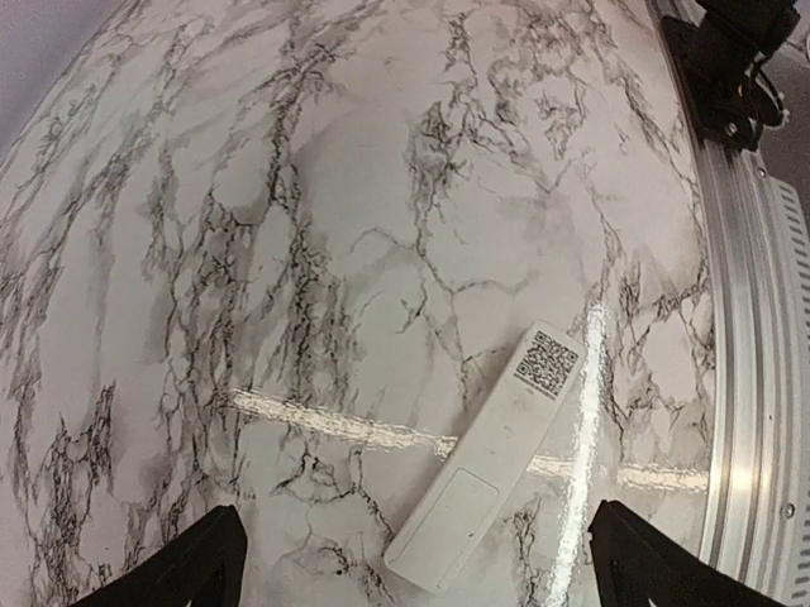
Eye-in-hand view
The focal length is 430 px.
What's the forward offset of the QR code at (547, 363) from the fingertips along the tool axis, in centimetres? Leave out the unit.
11.8
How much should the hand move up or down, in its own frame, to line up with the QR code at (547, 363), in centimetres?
down: 2.3
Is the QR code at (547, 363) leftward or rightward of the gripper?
right
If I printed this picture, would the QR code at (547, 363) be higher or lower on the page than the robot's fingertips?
higher
